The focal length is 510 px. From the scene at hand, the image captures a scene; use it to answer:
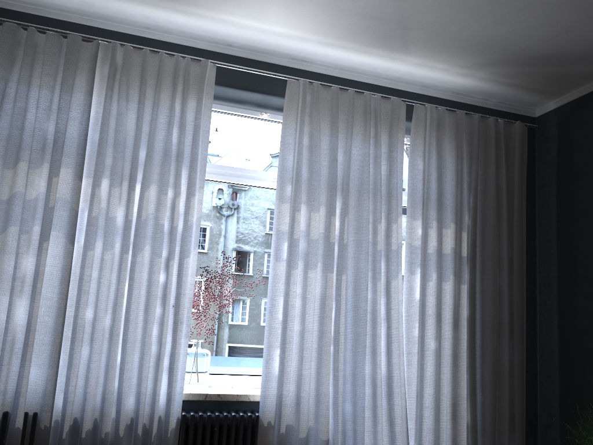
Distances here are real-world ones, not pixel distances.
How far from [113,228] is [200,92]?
0.93 meters

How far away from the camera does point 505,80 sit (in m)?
3.54

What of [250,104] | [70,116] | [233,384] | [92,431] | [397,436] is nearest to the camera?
[92,431]

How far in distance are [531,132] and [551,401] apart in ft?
6.51

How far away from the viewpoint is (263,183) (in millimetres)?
3472

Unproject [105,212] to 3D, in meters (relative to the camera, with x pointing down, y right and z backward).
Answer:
(-0.10, -1.04, -2.81)

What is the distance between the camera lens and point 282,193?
3.11 metres

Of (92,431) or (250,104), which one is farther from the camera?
(250,104)

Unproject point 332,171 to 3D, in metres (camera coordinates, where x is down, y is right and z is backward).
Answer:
(-0.37, 0.22, -3.19)

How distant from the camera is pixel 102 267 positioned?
273 cm

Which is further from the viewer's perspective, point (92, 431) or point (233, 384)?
point (233, 384)

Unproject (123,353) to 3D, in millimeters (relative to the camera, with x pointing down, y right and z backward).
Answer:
(646, -911, -2696)

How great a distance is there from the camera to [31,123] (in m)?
2.79

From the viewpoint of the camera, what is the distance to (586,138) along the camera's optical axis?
350 centimetres

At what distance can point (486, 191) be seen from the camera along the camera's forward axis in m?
3.55

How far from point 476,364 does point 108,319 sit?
89.2 inches

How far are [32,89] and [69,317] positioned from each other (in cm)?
126

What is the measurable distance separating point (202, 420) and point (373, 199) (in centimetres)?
166

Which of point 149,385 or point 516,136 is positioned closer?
point 149,385

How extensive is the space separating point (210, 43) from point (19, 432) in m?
2.45

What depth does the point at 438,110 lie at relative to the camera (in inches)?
139

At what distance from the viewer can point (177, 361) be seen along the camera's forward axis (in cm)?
278

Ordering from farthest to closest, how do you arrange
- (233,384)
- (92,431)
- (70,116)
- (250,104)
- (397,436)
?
(250,104) → (233,384) → (397,436) → (70,116) → (92,431)
